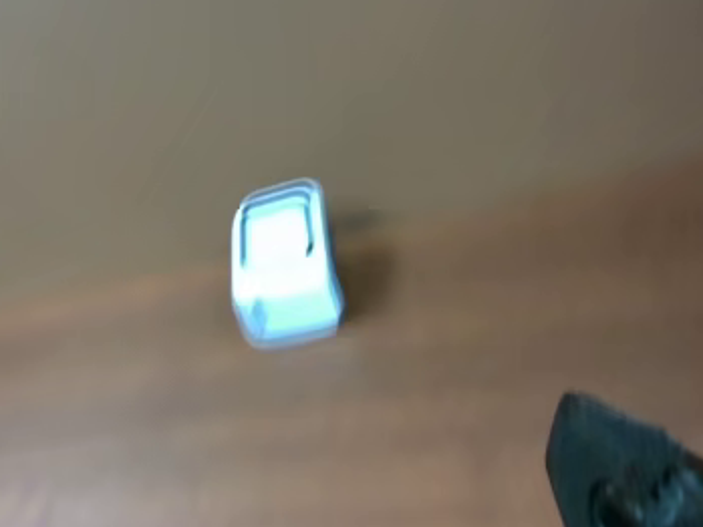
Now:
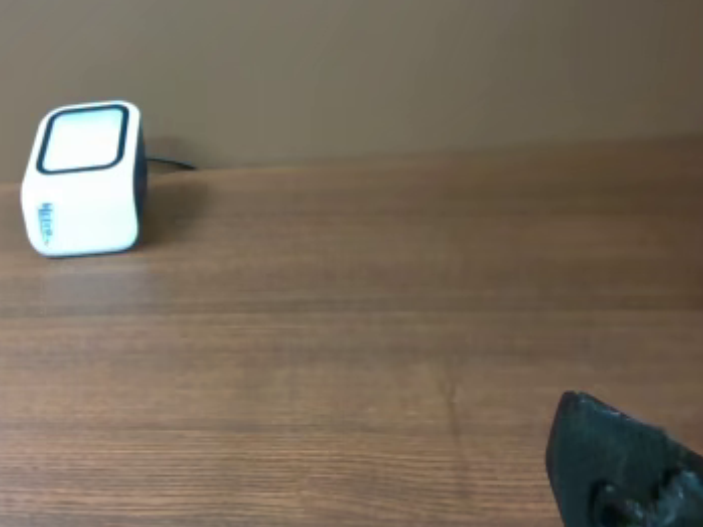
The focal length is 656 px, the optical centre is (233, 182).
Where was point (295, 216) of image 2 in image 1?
[481, 271]
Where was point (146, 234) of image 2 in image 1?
[345, 306]
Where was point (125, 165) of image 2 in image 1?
[317, 254]
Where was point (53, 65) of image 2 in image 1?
[231, 160]
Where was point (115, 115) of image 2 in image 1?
[299, 203]
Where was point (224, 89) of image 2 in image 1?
[389, 152]
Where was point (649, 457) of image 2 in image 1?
on the gripper
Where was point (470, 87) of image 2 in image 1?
[640, 107]
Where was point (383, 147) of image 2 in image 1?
[557, 177]
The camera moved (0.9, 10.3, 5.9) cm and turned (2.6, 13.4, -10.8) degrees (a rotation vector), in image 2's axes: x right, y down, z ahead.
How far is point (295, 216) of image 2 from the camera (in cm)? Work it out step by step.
In image 1: (481, 271)
Lens distortion: small
Corrected for the turn = (481, 271) rotated by (-2.6, -13.4, 10.8) degrees = (297, 325)
Parallax in y = 325 - 216 = 109 px
Pixels from centre = 325 - 182 = 143 px
Depth = (focal length * move down - pixels from centre * move ahead) / parallax = (656 * 10.3 - 143 * 5.9) / 109 = (6756.8 - 843.7) / 109 = 5913.1 / 109 = 54.2 cm
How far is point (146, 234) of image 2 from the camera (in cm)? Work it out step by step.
In image 1: (345, 306)
Lens distortion: small
Corrected for the turn = (345, 306) rotated by (-2.6, -13.4, 10.8) degrees = (164, 340)
Parallax in y = 340 - 234 = 106 px
Pixels from centre = 340 - 182 = 158 px
Depth = (focal length * move down - pixels from centre * move ahead) / parallax = (656 * 10.3 - 158 * 5.9) / 106 = (6756.8 - 932.2) / 106 = 5824.6 / 106 = 54.9 cm
